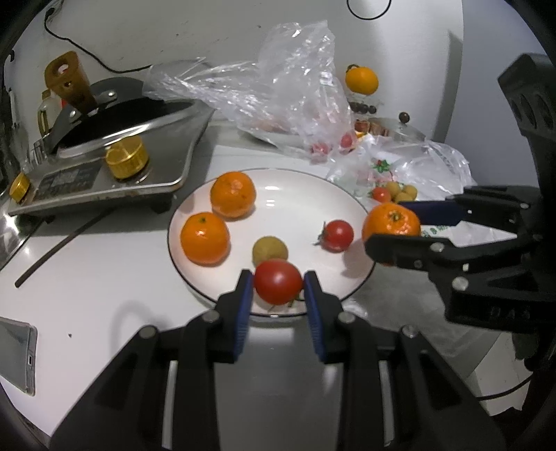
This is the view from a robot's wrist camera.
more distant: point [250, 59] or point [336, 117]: point [250, 59]
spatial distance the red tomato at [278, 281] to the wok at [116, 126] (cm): 29.5
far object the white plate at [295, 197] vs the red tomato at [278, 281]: white plate
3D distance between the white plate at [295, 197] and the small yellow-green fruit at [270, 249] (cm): 9.9
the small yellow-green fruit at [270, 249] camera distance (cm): 15.0
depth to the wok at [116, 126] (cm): 20.9
